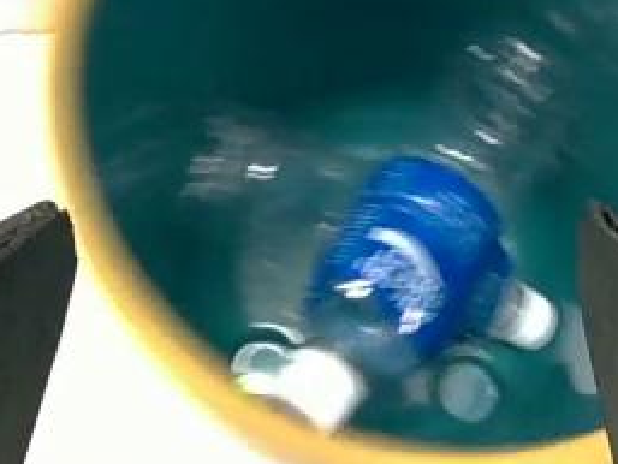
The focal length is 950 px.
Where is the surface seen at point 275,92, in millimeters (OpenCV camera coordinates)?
(-17, -71, 475)

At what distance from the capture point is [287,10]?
422mm

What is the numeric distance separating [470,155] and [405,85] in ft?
0.173

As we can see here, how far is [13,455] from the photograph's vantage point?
133 mm

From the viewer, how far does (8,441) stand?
130mm

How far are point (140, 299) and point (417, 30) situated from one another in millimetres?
252

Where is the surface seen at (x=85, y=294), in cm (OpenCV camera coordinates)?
(-12.3, 3.4, 53.8)

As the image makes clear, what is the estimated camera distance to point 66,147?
271 mm

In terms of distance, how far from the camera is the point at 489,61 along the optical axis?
0.456 metres

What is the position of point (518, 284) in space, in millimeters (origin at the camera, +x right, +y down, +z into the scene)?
(112, 28, 504)

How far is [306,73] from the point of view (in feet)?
1.558

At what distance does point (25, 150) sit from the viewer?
56.1cm

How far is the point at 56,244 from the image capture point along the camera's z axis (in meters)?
0.146

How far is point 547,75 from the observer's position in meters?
0.435
